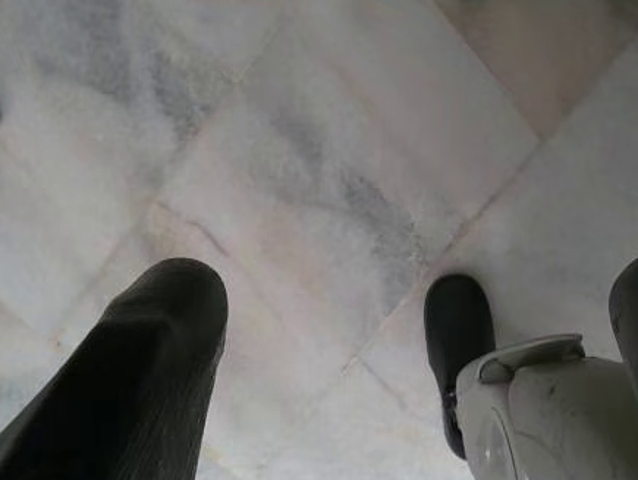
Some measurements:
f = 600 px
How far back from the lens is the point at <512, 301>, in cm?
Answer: 59.7 cm
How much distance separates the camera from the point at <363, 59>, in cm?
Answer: 61.4 cm
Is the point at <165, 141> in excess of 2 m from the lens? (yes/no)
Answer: no
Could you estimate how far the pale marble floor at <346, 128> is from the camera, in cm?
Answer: 61.8 cm
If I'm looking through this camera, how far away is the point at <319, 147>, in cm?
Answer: 62.3 cm
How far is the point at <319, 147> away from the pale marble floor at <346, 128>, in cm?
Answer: 3.5 cm
